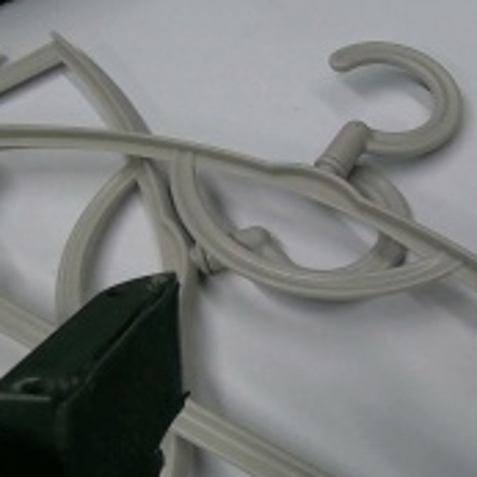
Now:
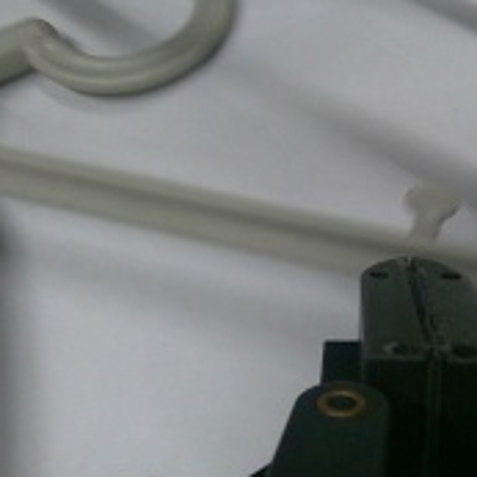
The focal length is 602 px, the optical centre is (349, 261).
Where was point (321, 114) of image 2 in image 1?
[471, 349]
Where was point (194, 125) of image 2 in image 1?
[368, 338]
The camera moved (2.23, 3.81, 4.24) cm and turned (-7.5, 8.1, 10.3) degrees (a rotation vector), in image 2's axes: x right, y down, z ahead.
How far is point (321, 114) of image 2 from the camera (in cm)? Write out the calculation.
In image 1: (471, 349)
Lens distortion: small
Without the rotation = (471, 349) rotated by (7.5, -8.1, -10.3) degrees = (390, 254)
Disparity in y = 254 - 114 = 140 px
Pixels from centre = 254 - 261 = -7 px
Depth = (focal length · move down - pixels from centre · move ahead) / disparity = (602 · 3.81 - (-7) · 4.24) / 140 = (2293.62 - (-29.68)) / 140 = 2323.3 / 140 = 16.6 cm
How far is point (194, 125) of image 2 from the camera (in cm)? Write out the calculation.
In image 1: (368, 338)
Lens distortion: small
Without the rotation = (368, 338) rotated by (7.5, -8.1, -10.3) degrees = (290, 262)
Disparity in y = 262 - 125 = 137 px
Pixels from centre = 262 - 261 = 1 px
Depth = (focal length · move down - pixels from centre · move ahead) / disparity = (602 · 3.81 - 1 · 4.24) / 137 = (2293.62 - 4.24) / 137 = 2289.38 / 137 = 16.7 cm
